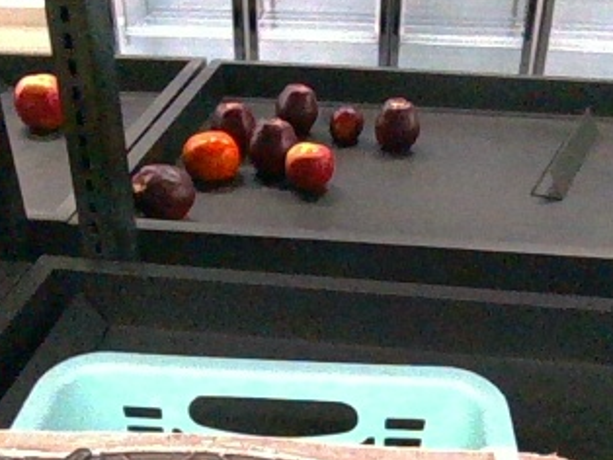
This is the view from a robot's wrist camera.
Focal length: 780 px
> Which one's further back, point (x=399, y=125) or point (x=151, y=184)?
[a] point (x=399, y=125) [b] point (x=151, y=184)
a
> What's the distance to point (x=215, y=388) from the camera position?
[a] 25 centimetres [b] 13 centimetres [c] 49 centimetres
c
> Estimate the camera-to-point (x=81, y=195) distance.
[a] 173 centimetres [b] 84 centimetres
b
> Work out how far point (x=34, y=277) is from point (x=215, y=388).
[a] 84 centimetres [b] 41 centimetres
b
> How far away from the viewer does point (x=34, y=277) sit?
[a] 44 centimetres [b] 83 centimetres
b
